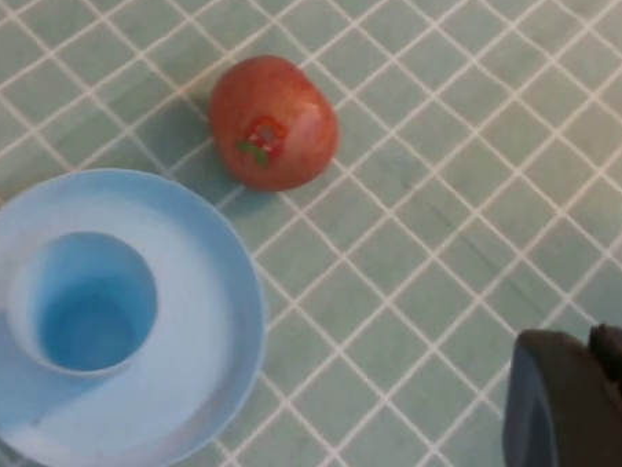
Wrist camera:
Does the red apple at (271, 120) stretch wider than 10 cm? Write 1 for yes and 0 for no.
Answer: 0
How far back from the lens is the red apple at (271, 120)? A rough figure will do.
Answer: It's about 21 in away.
